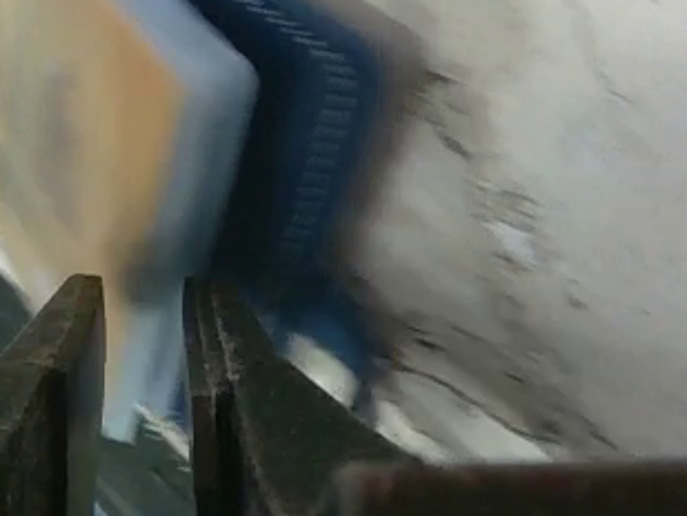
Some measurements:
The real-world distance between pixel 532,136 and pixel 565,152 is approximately 0.4 centimetres.
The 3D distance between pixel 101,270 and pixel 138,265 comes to 1.2 centimetres.
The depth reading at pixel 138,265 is 15.4 centimetres.
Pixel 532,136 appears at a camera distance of 12.0 centimetres.
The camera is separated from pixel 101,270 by 16.3 centimetres.
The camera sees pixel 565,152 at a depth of 11.9 centimetres.
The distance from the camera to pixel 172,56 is 12.8 centimetres.
